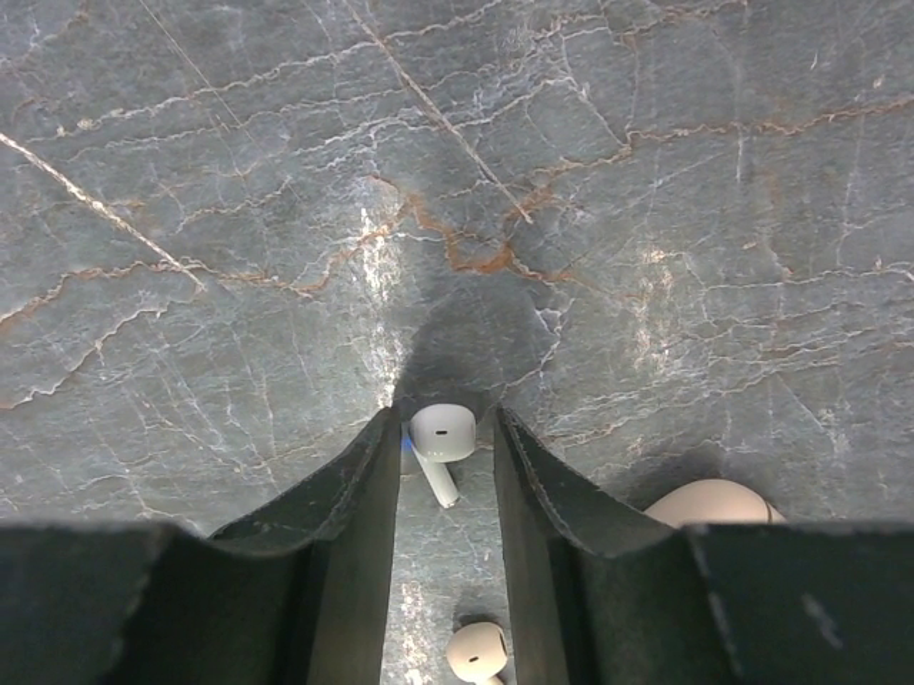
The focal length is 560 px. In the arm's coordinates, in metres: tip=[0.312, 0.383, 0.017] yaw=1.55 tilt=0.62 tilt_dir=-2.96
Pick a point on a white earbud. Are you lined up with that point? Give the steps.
White earbud: pixel (440, 435)
Spot straight below the gripper: (447, 421)
Offset right in the image: about -0.002 m
Offset up in the image: about -0.003 m
Image right, in the arm's axes = (cos(yaw), sin(yaw)) = (cos(1.55), sin(1.55)) = (0.021, 1.000)
Image up, in the arm's axes = (-sin(yaw), cos(yaw)) = (-1.000, 0.021)
Move = offset right * image right + offset up * image up = -0.002 * (0.021, 1.000) + (-0.003) * (-1.000, 0.021) = (0.003, -0.002) m
Target = tip + move = (0.312, 0.383) + (0.003, -0.002) = (0.315, 0.381) m
Distance to move = sqrt(0.003^2 + (-0.002)^2) = 0.004 m
Lined up (within 0.02 m)? 0.004 < 0.02, so yes
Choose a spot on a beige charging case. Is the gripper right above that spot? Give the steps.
Beige charging case: pixel (714, 503)
Spot straight below the gripper: (447, 421)
Offset right in the image: about 0.067 m
Offset up in the image: about -0.015 m
Image right, in the arm's axes = (cos(yaw), sin(yaw)) = (cos(1.55), sin(1.55)) = (0.021, 1.000)
Image up, in the arm's axes = (-sin(yaw), cos(yaw)) = (-1.000, 0.021)
Move = offset right * image right + offset up * image up = 0.067 * (0.021, 1.000) + (-0.015) * (-1.000, 0.021) = (0.016, 0.067) m
Target = tip + move = (0.312, 0.383) + (0.016, 0.067) = (0.328, 0.450) m
Distance to move = sqrt(0.016^2 + 0.067^2) = 0.069 m
Lined up (within 0.02 m)? 0.069 >= 0.02, so no
